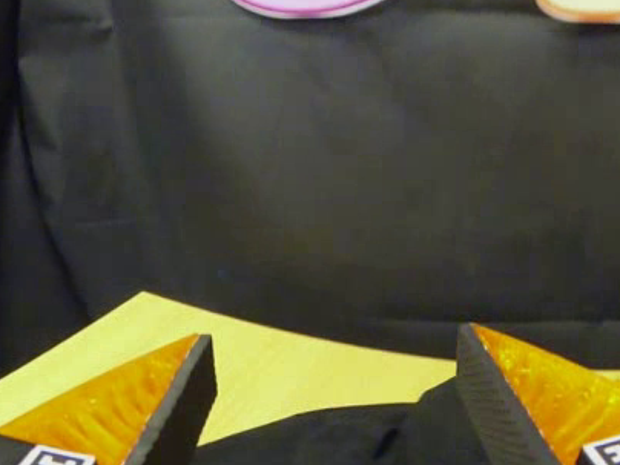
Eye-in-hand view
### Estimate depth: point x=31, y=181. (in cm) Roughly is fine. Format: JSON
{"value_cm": 82}

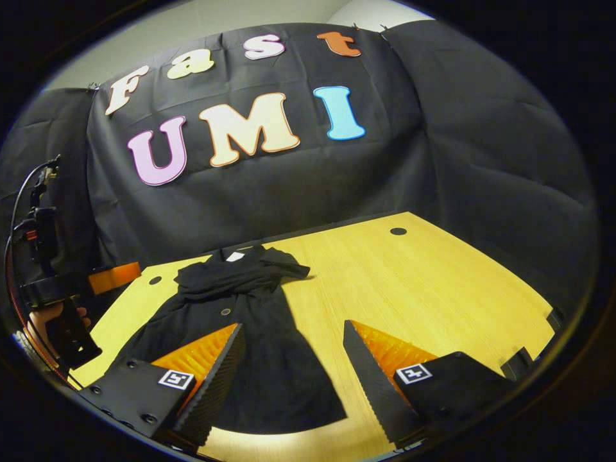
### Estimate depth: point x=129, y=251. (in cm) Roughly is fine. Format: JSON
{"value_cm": 82}

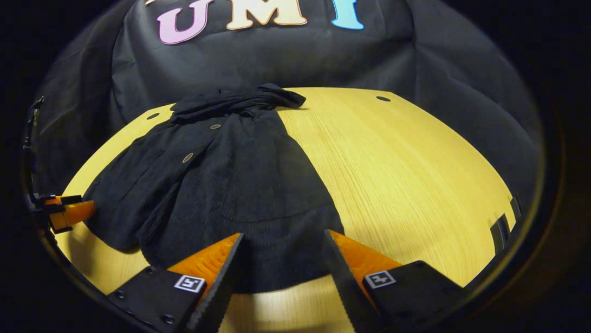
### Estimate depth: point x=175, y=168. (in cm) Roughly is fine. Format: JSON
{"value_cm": 22}

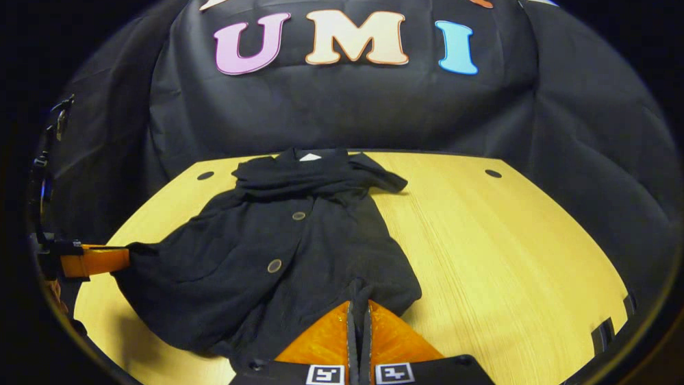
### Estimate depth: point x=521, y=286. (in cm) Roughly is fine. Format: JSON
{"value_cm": 22}

